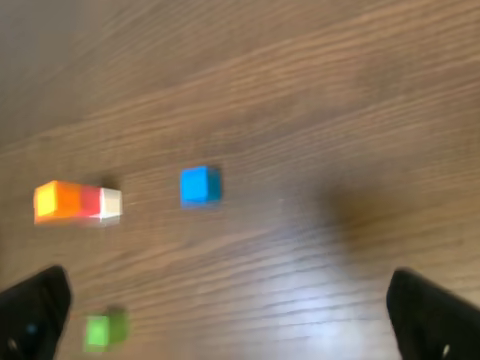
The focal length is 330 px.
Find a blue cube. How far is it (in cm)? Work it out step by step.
Position in the image: (200, 178)
Opposite edges: (181, 186), (220, 186)
Size in the image = 220 - 181 = 39 px
Physical size ≈ 3.4 cm
Depth = focal length × physical size / size in the image = 330 × 3.4 / 39 = 28.8 cm
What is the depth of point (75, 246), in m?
0.36
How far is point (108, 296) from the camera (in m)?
0.33
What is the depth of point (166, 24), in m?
0.36
